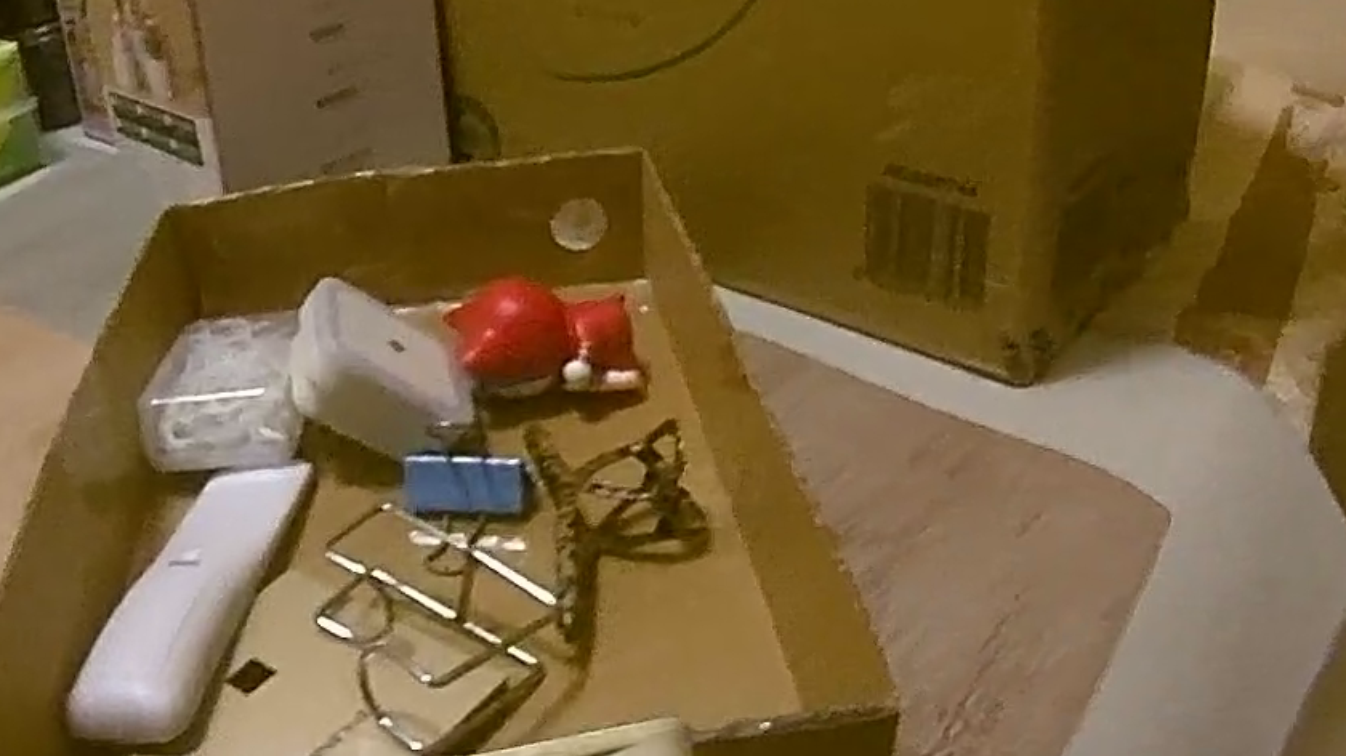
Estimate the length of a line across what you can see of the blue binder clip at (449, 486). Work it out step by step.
True span ≈ 4.5 cm
Edges: (399, 485), (534, 490)
Span in pixels = √((534 - 399)² + (490 - 485)²) = 135 px
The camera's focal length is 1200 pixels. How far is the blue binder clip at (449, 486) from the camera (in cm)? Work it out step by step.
Distance = focal length · true span / span in pixels = 1200 · 4.5 / 135 = 40.0 cm
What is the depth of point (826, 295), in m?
0.49
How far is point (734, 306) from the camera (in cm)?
51.2
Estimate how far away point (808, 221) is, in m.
0.47
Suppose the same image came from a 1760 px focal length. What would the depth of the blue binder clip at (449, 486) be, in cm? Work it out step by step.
Distance = focal length · true span / span in pixels = 1760 · 4.5 / 135 = 58.7 cm
